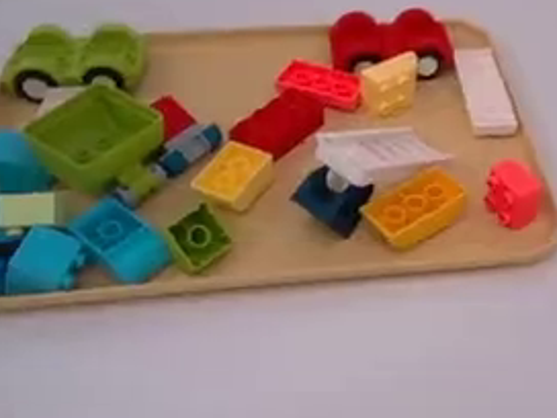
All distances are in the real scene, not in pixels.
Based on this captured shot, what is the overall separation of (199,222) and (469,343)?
178 mm

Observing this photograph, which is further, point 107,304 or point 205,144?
point 205,144

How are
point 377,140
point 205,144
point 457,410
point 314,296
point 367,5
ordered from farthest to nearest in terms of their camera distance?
1. point 367,5
2. point 205,144
3. point 377,140
4. point 314,296
5. point 457,410

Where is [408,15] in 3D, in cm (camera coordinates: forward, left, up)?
(63.8, -10.5, 15.7)

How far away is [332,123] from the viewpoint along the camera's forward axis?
59.1 cm

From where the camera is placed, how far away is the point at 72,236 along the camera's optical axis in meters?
0.49

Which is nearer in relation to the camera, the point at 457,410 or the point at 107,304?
the point at 457,410

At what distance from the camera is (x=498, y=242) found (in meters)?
0.50

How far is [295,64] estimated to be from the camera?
0.63 metres

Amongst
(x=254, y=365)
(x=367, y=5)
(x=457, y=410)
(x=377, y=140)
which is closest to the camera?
(x=457, y=410)

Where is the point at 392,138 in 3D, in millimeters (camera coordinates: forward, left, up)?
(541, -77, 48)

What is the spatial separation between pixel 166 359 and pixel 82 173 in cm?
13.0

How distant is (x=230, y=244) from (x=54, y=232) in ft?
0.32

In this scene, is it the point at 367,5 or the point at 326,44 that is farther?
the point at 367,5

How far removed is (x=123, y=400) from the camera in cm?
44.6

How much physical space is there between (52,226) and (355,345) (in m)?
0.19

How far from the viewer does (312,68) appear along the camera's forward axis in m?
0.62

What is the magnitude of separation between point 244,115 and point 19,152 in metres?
0.15

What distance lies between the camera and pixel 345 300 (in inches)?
18.91

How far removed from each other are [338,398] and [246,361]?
5.6 cm

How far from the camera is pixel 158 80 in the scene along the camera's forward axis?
2.100 feet

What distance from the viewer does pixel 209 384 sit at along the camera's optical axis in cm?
44.8

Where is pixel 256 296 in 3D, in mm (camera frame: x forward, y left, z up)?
(487, 11, -51)
